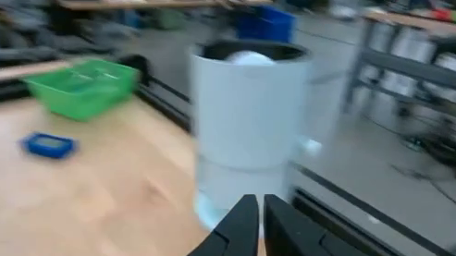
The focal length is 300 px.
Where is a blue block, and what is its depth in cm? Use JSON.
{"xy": [48, 145], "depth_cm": 42.5}
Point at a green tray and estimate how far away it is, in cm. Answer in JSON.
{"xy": [90, 98], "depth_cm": 49.2}
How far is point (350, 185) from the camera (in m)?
1.748
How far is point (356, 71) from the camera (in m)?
2.370
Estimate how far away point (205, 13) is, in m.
4.725
